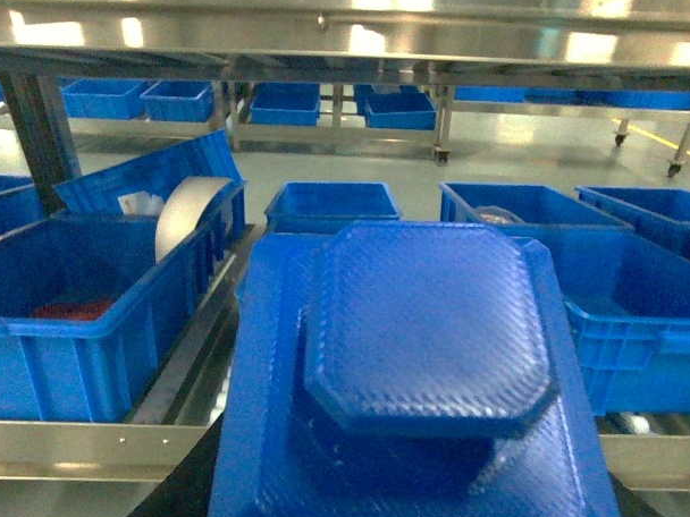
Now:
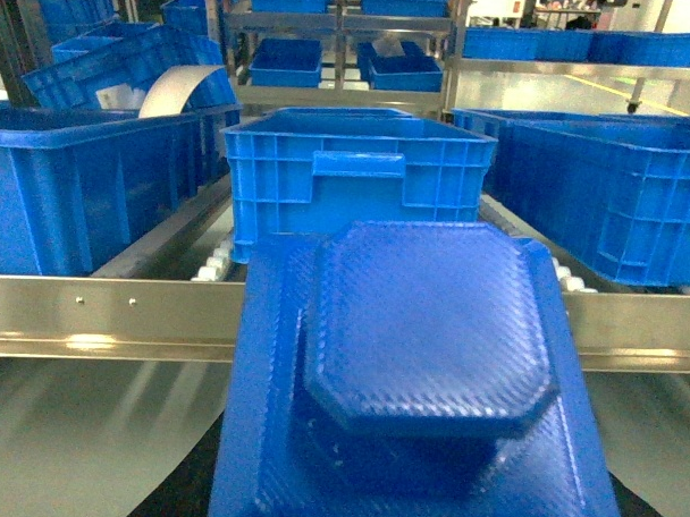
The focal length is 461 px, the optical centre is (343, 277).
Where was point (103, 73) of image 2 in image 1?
[125, 183]
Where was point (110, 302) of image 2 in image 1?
[147, 441]
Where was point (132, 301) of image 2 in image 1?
[165, 441]
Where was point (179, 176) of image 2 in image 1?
[194, 283]
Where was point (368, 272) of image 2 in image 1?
moved
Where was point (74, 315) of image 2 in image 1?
[116, 451]
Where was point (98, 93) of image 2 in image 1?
[119, 198]
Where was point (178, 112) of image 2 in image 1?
[193, 230]
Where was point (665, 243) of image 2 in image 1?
[601, 383]
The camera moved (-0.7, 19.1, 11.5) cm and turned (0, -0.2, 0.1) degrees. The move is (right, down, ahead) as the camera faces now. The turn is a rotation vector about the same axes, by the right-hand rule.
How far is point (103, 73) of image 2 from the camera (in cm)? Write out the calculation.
In image 1: (125, 183)
Lens distortion: small
Without the rotation = (125, 183) rotated by (0, 0.2, -0.1) degrees = (127, 184)
Parallax in y = 184 - 73 = 111 px
Pixels from centre = 184 - 277 = -93 px
Depth = (focal length * move down - pixels from centre * move ahead) / parallax = (461 * 19.1 - (-93) * 11.5) / 111 = (8805.1 - (-1069.5)) / 111 = 9874.6 / 111 = 89.0 cm
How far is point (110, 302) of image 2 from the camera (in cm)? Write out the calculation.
In image 1: (147, 441)
Lens distortion: small
Without the rotation = (147, 441) rotated by (0, 0.2, -0.1) degrees = (149, 441)
Parallax in y = 441 - 302 = 139 px
Pixels from centre = 441 - 277 = 164 px
Depth = (focal length * move down - pixels from centre * move ahead) / parallax = (461 * 19.1 - 164 * 11.5) / 139 = (8805.1 - 1886) / 139 = 6919.1 / 139 = 49.8 cm
